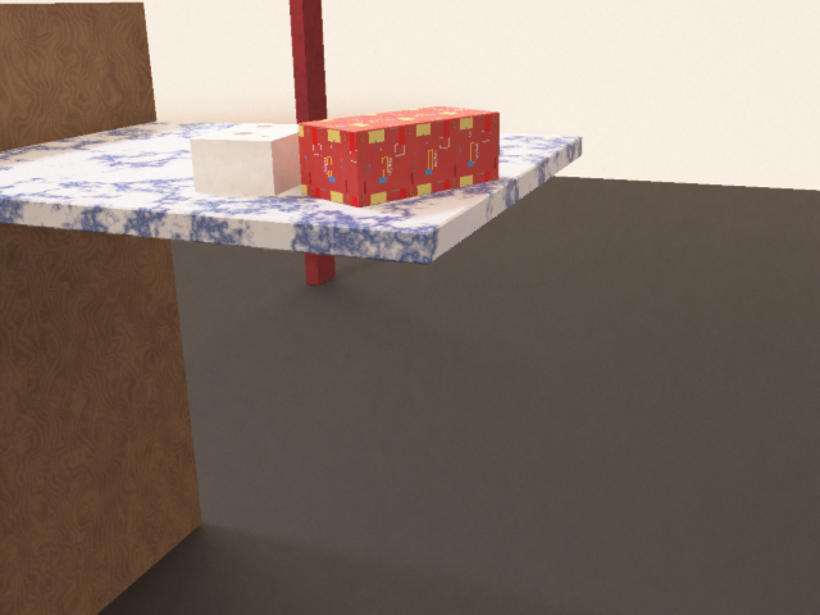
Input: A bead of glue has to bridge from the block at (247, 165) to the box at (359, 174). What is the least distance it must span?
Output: 25 millimetres.
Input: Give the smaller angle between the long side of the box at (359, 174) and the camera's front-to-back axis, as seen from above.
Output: 49°.
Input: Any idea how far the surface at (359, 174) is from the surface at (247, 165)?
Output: 143 millimetres.
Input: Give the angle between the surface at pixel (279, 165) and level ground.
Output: 90°.
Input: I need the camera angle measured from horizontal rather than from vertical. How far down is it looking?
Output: 19°.
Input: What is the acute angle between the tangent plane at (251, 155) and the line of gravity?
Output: 0°.
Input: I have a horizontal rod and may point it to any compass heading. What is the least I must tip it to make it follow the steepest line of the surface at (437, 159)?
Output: 90°.
